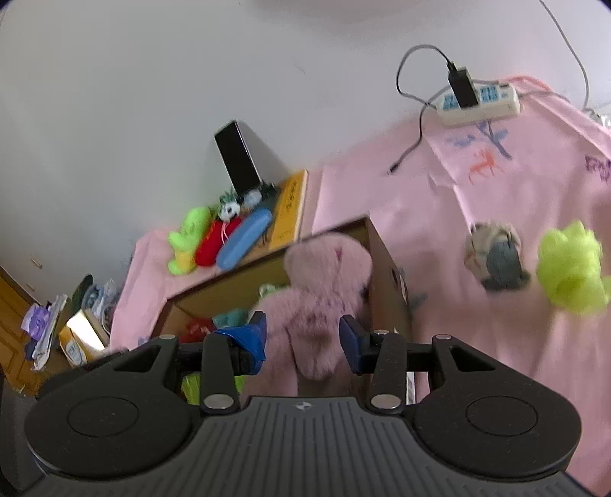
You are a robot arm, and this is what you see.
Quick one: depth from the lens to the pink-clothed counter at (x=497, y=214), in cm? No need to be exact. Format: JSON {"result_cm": 28}
